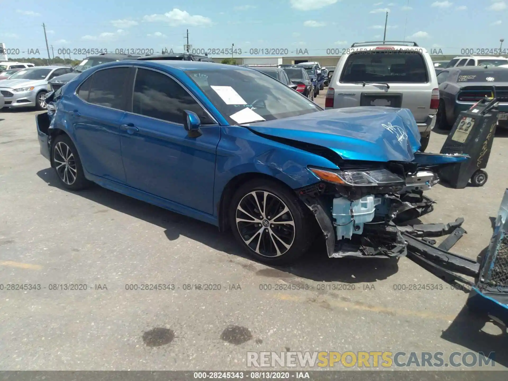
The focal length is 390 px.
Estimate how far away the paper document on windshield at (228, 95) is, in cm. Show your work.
Edge pixels: (211, 85), (246, 104)
Actual size: about 40.2 cm
Size in pixels = sqrt((246 - 211)^2 + (104 - 85)^2) = 40 px
Depth = focal length * actual size / size in pixels = 390 * 40.2 / 40 = 392.0 cm
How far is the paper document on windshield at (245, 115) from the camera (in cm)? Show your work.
Edge pixels: (229, 116), (265, 119)
Actual size: about 34.1 cm
Size in pixels = sqrt((265 - 229)^2 + (119 - 116)^2) = 36 px
Depth = focal length * actual size / size in pixels = 390 * 34.1 / 36 = 369.4 cm
